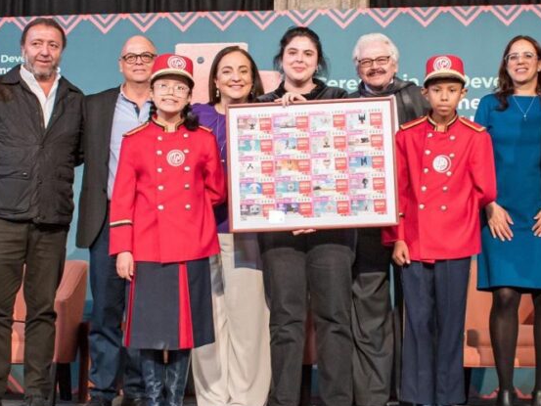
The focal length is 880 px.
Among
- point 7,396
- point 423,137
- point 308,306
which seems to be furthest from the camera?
point 7,396

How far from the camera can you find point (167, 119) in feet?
12.3

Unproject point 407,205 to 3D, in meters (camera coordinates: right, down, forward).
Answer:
(0.58, 0.01, 3.71)

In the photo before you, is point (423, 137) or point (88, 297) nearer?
point (423, 137)

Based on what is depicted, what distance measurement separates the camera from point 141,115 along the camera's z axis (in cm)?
423

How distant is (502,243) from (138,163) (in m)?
1.59

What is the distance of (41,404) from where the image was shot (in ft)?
13.2

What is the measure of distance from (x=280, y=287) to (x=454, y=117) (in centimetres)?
102

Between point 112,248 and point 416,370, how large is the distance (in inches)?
53.5

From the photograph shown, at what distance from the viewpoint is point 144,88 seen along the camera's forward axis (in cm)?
426

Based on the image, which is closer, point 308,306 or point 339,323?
point 339,323

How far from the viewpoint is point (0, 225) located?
397cm

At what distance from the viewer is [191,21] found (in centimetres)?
570

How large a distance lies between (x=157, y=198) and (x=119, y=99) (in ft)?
2.63

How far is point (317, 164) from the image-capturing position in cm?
371

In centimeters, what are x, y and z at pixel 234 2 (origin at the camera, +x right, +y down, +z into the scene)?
(-31, -171, 749)

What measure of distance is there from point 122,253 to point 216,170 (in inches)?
20.8

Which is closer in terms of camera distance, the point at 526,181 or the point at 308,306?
the point at 526,181

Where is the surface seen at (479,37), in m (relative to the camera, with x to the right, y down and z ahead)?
(1.32, -1.04, 5.45)

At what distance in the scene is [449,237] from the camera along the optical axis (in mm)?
3557

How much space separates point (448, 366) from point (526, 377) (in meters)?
1.96

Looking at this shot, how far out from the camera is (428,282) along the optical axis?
3623mm

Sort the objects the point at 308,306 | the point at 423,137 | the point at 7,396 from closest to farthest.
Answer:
the point at 423,137 < the point at 308,306 < the point at 7,396
